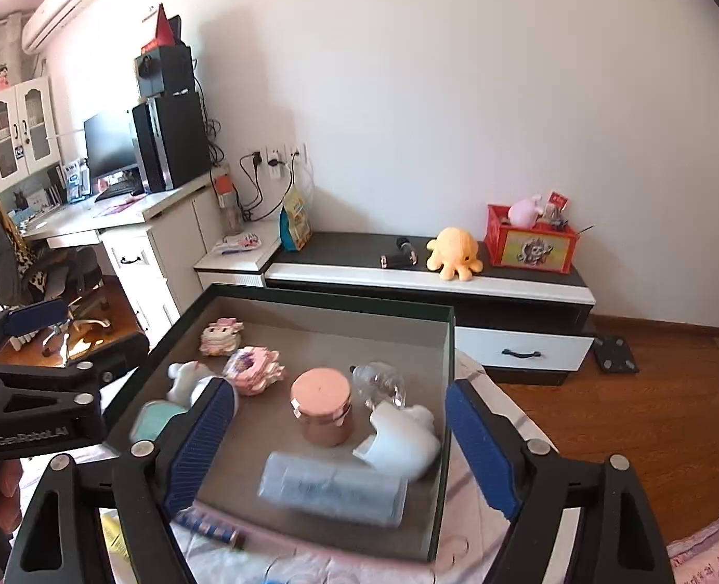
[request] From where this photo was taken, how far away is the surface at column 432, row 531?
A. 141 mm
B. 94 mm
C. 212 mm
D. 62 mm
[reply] A. 141 mm
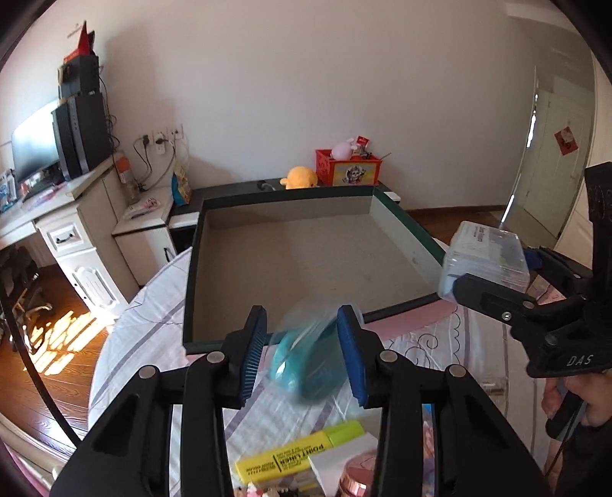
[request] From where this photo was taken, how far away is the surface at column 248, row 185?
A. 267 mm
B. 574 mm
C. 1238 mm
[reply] C. 1238 mm
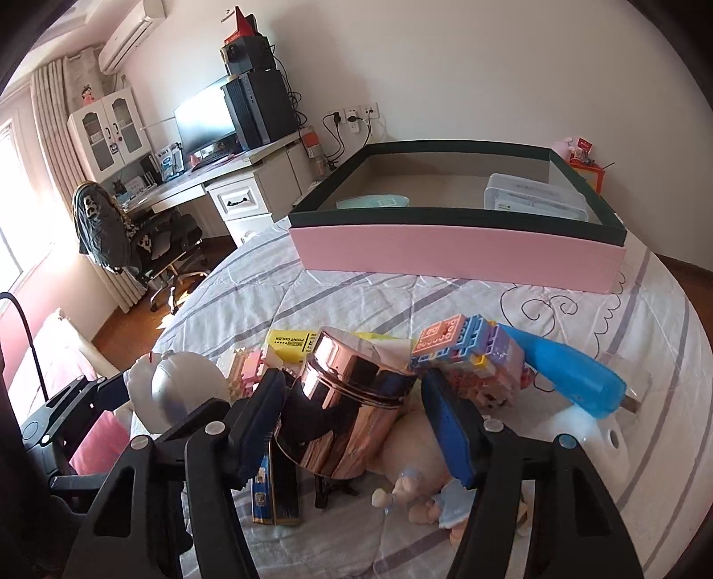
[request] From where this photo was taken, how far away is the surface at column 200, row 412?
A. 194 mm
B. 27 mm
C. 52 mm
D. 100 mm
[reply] D. 100 mm
